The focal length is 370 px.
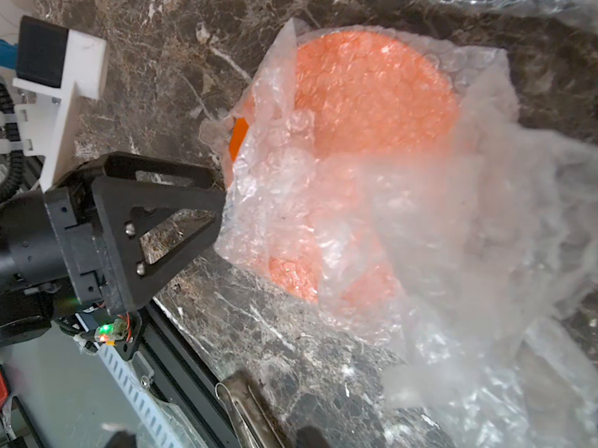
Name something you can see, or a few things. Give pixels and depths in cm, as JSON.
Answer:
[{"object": "orange plate", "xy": [373, 82], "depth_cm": 21.0}]

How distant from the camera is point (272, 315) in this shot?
11.43 inches

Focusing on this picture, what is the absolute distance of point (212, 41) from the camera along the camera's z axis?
0.29 meters

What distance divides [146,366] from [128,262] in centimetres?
24.5

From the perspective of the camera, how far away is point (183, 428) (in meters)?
0.35

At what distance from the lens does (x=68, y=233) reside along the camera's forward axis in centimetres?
17.0

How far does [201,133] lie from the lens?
0.991 ft

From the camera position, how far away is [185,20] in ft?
0.97

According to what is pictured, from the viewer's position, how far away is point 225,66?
0.932 ft

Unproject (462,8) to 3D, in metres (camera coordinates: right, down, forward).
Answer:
(0.071, -0.092, 0.196)

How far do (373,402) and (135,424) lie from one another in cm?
29.2

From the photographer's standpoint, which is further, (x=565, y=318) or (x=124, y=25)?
(x=124, y=25)

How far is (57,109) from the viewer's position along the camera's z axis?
178 millimetres

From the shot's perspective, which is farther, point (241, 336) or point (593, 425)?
point (241, 336)

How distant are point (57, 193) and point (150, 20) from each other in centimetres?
21.8

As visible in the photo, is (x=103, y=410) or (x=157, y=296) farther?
(x=103, y=410)

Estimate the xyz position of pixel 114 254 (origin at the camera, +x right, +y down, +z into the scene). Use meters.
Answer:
(-0.091, 0.014, 0.169)

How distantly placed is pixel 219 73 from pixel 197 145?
0.185 feet
